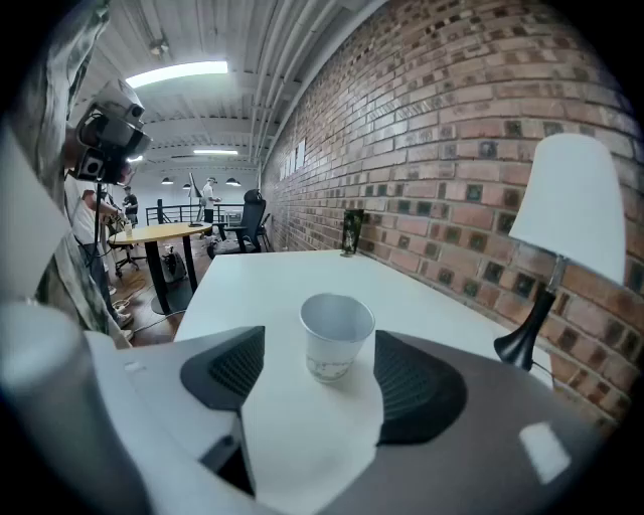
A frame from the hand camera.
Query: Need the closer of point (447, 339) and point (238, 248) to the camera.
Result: Point (447, 339)
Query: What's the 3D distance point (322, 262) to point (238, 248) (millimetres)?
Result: 1250 millimetres
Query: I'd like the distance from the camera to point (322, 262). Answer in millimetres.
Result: 547 millimetres
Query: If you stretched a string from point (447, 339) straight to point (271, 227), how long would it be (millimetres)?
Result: 3268 millimetres
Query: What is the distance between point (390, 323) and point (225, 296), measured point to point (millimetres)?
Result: 341 millimetres
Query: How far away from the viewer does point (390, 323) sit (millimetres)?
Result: 259 millimetres
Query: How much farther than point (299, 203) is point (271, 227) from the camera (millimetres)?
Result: 1631 millimetres
